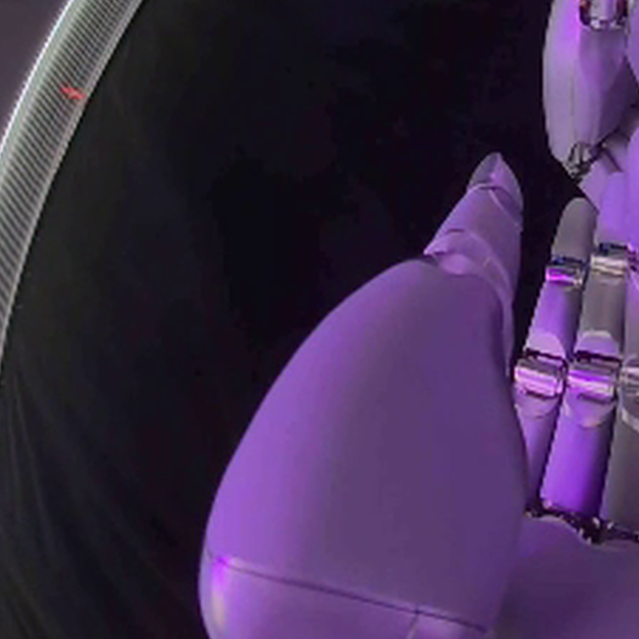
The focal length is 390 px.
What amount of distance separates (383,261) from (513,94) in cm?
35.3

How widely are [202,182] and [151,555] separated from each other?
66.8cm

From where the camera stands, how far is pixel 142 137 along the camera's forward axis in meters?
0.958

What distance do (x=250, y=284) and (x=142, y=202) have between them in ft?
1.245

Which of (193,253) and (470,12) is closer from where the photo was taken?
(470,12)

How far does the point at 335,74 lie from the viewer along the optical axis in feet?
2.461

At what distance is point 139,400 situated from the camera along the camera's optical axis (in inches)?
33.81

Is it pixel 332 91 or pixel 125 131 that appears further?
pixel 125 131

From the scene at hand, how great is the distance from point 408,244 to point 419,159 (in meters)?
0.130

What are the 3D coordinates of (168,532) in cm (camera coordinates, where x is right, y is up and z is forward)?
(-35.3, -36.5, 80.9)

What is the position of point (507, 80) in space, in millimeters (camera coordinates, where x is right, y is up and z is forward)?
(332, 366, 605)

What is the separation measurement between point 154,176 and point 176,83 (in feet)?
0.682

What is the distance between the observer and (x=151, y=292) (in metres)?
0.873

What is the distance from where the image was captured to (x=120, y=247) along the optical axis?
3.056 feet

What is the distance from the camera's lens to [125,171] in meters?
0.964

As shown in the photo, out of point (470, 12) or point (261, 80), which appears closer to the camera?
point (470, 12)

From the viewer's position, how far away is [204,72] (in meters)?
0.905

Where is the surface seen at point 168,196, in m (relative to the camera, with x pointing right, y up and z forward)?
(-0.365, 0.217, 0.887)

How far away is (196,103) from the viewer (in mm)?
897

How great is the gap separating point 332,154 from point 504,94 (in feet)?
1.127

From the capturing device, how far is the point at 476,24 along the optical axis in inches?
25.18
